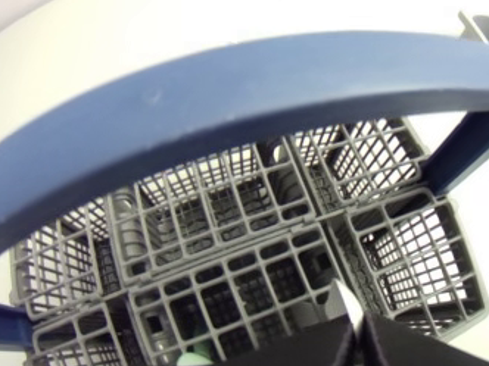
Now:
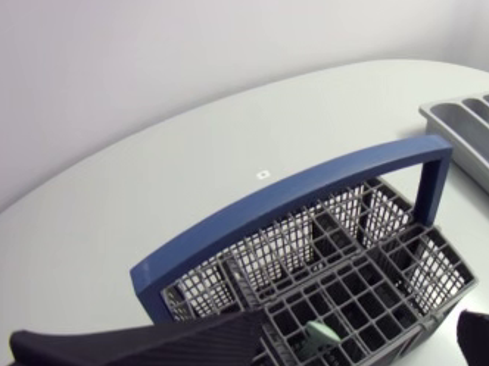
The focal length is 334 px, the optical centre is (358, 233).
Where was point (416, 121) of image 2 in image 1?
[449, 25]
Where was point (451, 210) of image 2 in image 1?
hidden
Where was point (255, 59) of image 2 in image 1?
out of view
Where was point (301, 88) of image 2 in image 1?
out of view
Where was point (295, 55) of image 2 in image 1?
out of view
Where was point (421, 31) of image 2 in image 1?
out of view
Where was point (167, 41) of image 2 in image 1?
out of view
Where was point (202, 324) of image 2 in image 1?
on the gripper
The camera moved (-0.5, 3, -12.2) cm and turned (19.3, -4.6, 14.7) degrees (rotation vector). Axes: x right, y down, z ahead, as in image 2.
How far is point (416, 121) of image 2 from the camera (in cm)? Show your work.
Same point in image 1: (449, 25)
Lens distortion: too large to triangulate
Estimated depth ~ 59.5 cm
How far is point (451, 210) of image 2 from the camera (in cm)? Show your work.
Same point in image 1: hidden, so can't triangulate
Estimated depth ~ 46.1 cm
